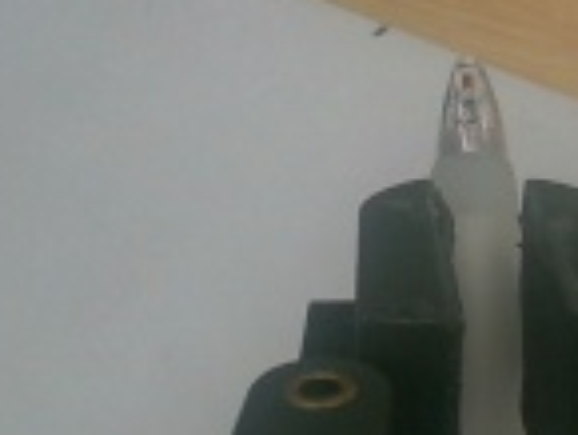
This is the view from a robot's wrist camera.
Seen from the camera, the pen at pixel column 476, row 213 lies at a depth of 10.0 cm.
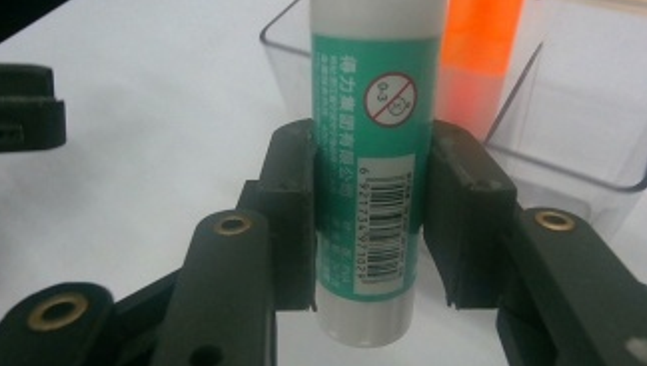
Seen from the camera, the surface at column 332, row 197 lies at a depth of 9.5 cm.
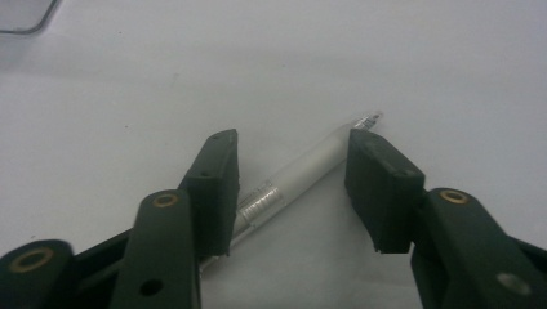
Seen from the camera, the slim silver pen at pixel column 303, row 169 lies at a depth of 10.7 cm.
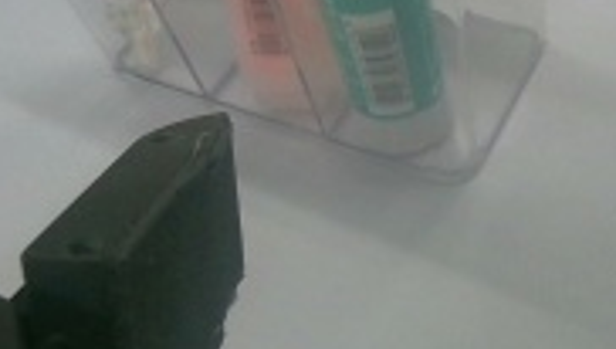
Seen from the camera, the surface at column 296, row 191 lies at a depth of 19.9 cm.
